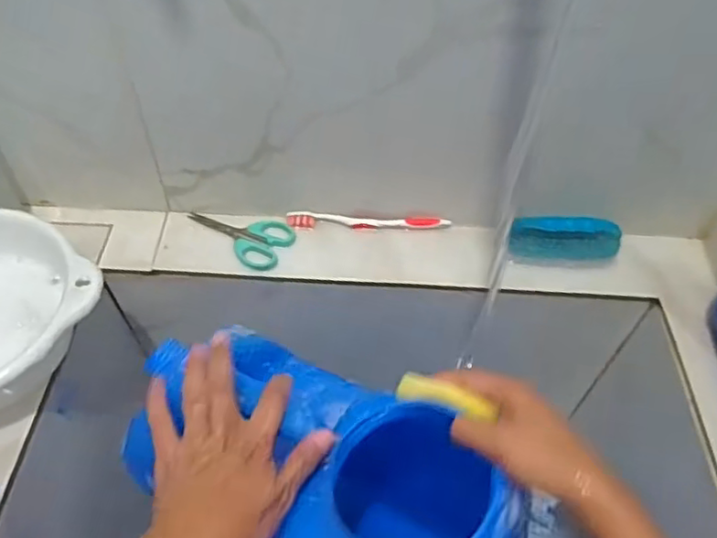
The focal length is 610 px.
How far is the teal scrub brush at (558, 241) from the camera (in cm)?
63.7
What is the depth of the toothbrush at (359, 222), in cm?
67.2
